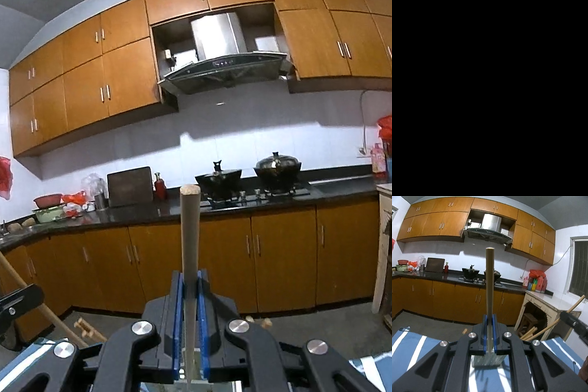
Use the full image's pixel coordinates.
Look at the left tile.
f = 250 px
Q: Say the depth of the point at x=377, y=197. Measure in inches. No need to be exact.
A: 47 inches.
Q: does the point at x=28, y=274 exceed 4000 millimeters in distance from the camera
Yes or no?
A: No.
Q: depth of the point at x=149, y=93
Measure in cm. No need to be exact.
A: 162 centimeters.
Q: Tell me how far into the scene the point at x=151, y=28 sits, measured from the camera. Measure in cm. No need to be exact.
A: 155 centimeters.
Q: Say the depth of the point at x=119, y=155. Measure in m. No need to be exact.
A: 2.16 meters.
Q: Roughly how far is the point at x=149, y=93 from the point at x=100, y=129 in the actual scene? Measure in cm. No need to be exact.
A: 68 centimeters.
